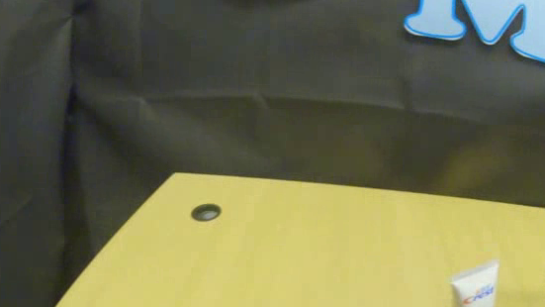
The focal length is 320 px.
(1) Give the depth of the bench at (297, 253) relative to the camera. In cm, please. Roughly is fine. Leave out the unit.
Solution: 48
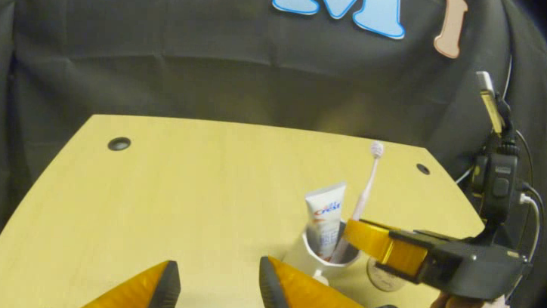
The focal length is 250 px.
(2) Give the depth of the toothpaste tube at (326, 210) relative to the camera. In cm, please. Roughly is fine. Leave out the unit.
Solution: 24
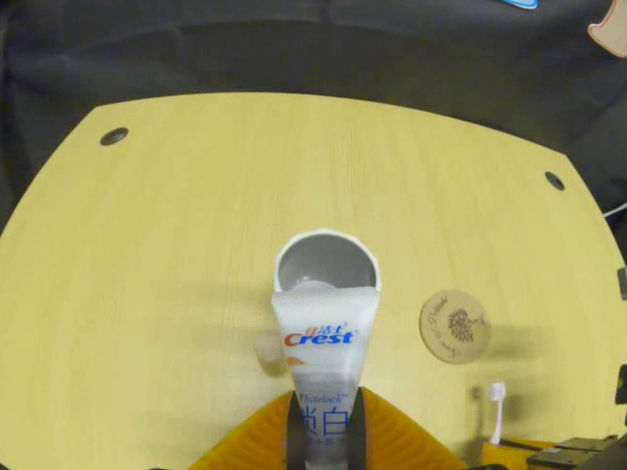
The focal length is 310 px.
(3) Give the depth of point (209, 236) relative to the camera. In cm, please. Roughly is fine. Leave out the unit.
Solution: 33
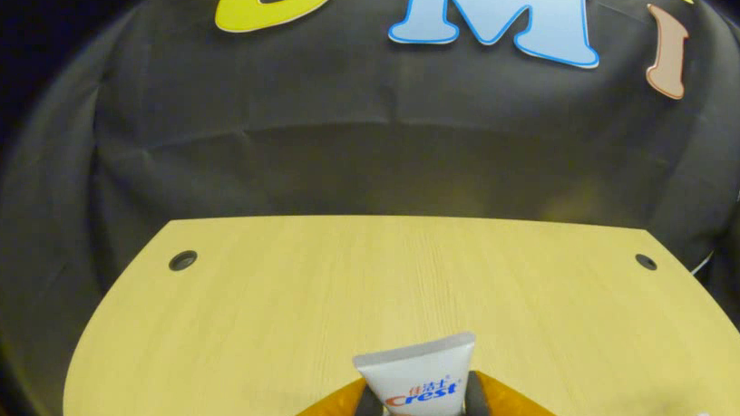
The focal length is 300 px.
(4) Give the depth of point (465, 394) relative to the camera. In cm, please. Roughly is fine. Leave out the unit.
Solution: 10
